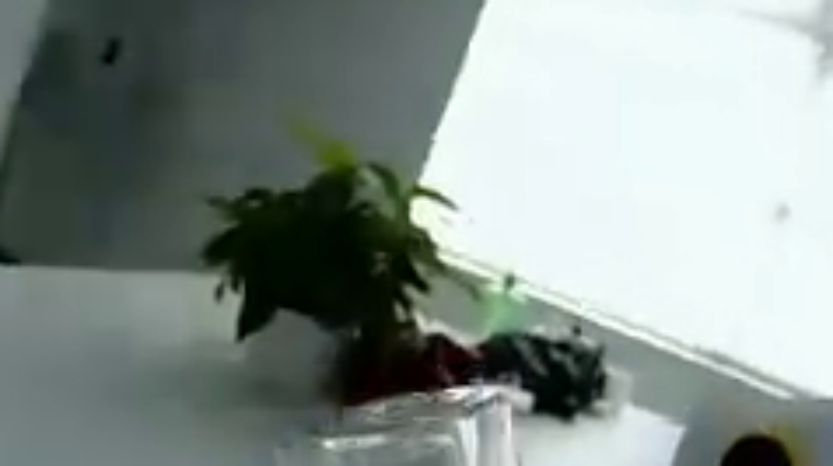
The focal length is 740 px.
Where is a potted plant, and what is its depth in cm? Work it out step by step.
Pixel: (330, 257)
Endpoints: (220, 280), (440, 258)
Span in the image = √((440 − 220)² + (280 − 258)²) = 221 px
True span ≈ 31.6 cm
Depth = focal length × true span / span in the image = 740 × 31.6 / 221 = 105.8 cm
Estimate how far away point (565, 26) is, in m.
2.334
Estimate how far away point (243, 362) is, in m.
1.159
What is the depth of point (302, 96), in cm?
268.3
